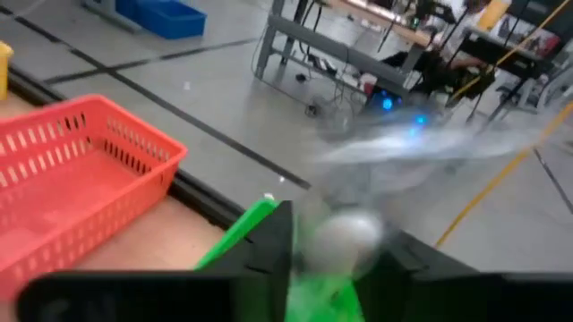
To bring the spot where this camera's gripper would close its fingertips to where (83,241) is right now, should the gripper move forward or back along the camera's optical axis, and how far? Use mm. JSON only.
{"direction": "forward", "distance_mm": 80}

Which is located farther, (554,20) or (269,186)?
(554,20)

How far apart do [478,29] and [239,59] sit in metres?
1.971

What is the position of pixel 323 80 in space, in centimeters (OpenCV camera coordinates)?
(37.7, -85.9, 304.1)

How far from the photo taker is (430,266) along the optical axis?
5.9cm

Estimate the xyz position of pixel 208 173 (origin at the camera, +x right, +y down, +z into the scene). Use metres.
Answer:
(-0.423, 0.057, 1.531)

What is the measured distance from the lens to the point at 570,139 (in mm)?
4013

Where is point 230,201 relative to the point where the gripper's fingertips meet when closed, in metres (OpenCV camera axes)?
(-0.064, 0.018, 0.161)

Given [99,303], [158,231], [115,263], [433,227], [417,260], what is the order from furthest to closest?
[433,227] > [158,231] > [115,263] > [417,260] > [99,303]

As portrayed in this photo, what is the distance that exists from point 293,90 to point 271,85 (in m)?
0.208

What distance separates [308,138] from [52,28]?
6.913ft

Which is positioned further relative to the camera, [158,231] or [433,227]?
[433,227]

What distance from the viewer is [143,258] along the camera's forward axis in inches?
8.72

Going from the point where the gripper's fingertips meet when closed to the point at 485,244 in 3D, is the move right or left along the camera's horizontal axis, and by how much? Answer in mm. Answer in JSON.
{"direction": "right", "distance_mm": 1218}

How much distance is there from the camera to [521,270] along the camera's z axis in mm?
1696

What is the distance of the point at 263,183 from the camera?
1604 mm

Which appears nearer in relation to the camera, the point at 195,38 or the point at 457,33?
the point at 457,33

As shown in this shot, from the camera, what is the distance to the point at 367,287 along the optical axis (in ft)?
0.261

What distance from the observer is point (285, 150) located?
191.1cm

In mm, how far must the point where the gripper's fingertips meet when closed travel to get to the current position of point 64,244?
161

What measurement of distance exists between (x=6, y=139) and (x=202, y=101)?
1.926 meters

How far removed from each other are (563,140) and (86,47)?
580.7 cm

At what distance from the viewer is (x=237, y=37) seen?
3291 millimetres

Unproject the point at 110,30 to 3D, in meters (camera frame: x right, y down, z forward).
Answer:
(-1.505, -1.117, 2.425)

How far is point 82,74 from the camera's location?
1.839 meters

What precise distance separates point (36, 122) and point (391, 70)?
2.115 m

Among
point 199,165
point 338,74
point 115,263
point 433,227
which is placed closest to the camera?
point 115,263
